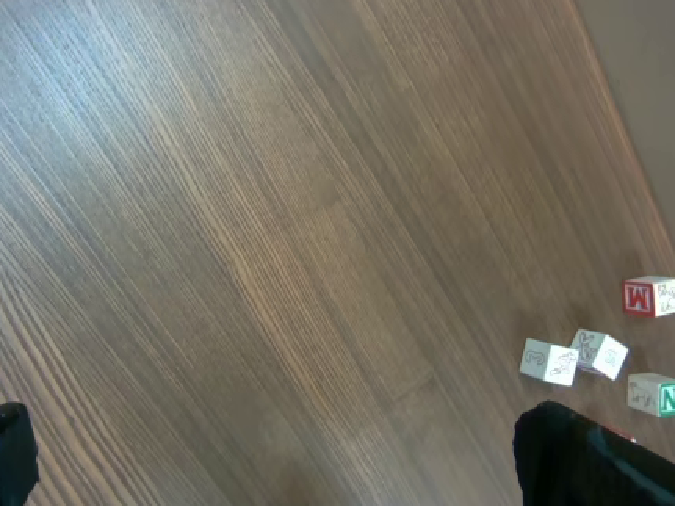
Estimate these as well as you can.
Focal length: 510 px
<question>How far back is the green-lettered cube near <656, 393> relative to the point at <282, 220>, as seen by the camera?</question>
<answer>Taking the point at <282, 220> as the reference, the green-lettered cube near <656, 393> is farther away by 0.111m.</answer>
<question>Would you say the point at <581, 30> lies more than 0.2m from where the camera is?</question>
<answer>yes</answer>
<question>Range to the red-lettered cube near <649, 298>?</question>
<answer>The distance from the camera to the red-lettered cube near <649, 298> is 0.475m.</answer>
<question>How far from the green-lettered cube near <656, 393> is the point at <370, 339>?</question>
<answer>The estimated distance from the green-lettered cube near <656, 393> to the point at <370, 339> is 0.277m.</answer>
